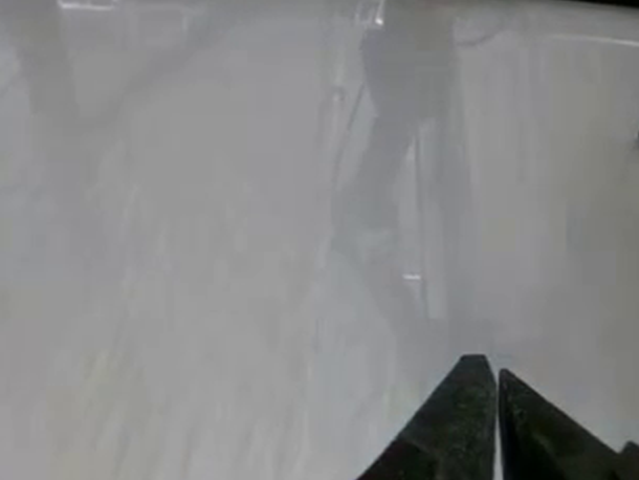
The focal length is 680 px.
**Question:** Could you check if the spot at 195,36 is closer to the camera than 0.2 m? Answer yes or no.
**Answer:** no

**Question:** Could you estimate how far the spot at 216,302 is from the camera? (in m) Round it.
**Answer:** 0.36 m

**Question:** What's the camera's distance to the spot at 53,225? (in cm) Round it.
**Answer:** 40 cm

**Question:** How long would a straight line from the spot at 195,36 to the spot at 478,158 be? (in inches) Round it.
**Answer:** 9 in

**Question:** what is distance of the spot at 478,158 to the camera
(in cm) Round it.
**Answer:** 45 cm

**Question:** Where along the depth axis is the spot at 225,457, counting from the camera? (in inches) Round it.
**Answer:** 12 in

